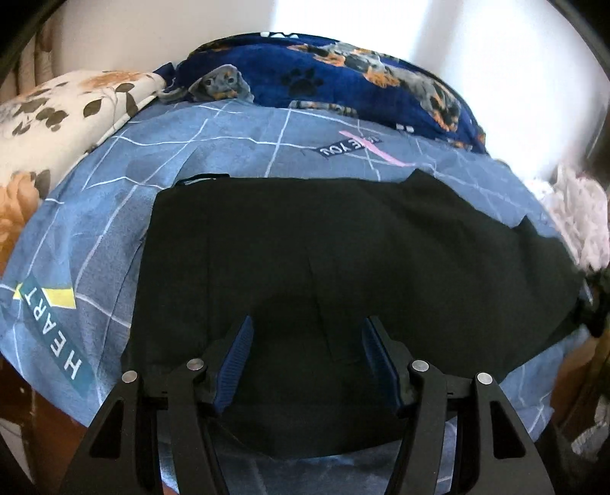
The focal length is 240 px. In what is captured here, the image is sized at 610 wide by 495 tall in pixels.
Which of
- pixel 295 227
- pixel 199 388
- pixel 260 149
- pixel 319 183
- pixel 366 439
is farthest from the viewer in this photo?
pixel 260 149

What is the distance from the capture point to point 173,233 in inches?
5.42

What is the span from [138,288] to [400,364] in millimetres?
143

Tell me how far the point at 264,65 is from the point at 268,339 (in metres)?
0.450

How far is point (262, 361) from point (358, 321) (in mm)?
60

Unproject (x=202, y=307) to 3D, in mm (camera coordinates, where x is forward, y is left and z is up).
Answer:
(118, 57, -28)

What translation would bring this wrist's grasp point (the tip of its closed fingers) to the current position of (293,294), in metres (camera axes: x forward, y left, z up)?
(0.004, 0.007, 0.014)

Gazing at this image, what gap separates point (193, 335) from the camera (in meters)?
0.108

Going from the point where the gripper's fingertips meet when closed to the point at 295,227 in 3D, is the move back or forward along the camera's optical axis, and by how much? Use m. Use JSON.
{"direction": "forward", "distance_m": 0.029}

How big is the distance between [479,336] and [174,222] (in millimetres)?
239

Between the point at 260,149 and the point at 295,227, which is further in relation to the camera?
the point at 260,149

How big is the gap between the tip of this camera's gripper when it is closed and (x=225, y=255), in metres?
0.061

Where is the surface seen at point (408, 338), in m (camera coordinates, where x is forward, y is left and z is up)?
(0.132, -0.065, -0.051)

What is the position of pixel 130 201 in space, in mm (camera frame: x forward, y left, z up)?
(152, 146, 47)

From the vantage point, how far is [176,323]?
10.8 cm

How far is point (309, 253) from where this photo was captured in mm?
151

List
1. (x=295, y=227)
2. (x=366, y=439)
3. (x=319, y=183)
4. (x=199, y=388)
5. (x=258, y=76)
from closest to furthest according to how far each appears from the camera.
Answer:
(x=199, y=388)
(x=366, y=439)
(x=295, y=227)
(x=319, y=183)
(x=258, y=76)

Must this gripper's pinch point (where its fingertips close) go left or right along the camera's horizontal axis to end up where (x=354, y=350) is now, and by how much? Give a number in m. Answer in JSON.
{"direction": "right", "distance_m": 0.028}

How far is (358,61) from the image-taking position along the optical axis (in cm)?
35.0

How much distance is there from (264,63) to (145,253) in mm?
407

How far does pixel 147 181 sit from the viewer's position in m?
0.179

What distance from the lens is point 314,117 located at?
0.351 meters

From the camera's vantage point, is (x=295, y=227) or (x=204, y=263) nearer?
(x=204, y=263)

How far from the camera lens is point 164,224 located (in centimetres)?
14.0

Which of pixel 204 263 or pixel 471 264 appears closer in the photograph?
pixel 204 263

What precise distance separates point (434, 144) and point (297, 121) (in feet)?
0.994

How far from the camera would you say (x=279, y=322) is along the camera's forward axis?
0.406ft
